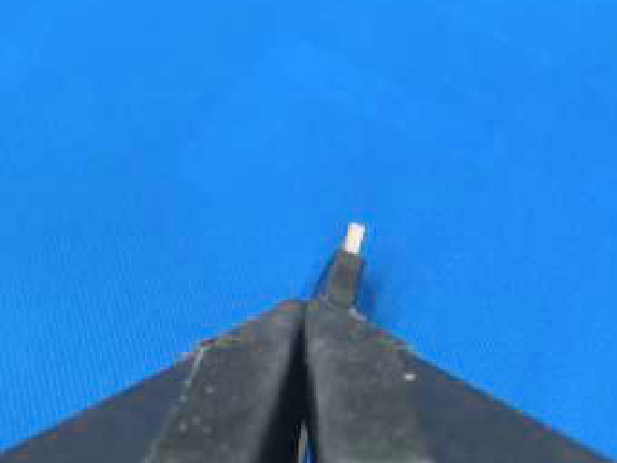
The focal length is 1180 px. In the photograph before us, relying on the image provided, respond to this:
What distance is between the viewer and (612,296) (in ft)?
1.003

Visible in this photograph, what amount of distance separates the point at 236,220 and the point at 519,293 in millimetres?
74

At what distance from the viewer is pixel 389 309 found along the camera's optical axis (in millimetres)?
285

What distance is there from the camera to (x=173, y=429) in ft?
0.342

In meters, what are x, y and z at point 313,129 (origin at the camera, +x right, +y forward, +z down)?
(0.001, 0.317, -0.027)

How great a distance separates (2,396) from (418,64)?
163 mm

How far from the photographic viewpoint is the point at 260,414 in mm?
110

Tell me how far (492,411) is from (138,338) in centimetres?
16.2

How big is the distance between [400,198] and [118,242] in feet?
0.252

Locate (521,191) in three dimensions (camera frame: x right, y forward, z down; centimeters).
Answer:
(5.8, 32.3, -1.1)

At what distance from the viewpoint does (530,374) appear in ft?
0.928

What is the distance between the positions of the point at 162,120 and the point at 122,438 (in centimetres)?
21.0

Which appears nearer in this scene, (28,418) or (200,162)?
(28,418)

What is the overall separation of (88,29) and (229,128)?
4.8cm

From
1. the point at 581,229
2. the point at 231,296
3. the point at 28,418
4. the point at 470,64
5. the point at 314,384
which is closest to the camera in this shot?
the point at 314,384

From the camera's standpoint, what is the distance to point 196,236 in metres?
0.283

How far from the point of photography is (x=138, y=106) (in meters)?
0.306

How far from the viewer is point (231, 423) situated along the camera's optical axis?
106mm

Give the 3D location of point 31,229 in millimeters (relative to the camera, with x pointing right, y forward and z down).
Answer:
(-64, 272, 0)

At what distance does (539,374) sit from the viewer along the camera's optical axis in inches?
11.16

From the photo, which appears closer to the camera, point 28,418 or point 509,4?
point 28,418

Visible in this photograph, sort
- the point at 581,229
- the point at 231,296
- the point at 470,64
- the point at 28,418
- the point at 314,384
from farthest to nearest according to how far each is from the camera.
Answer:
the point at 470,64, the point at 581,229, the point at 231,296, the point at 28,418, the point at 314,384

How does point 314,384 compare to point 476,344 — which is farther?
point 476,344
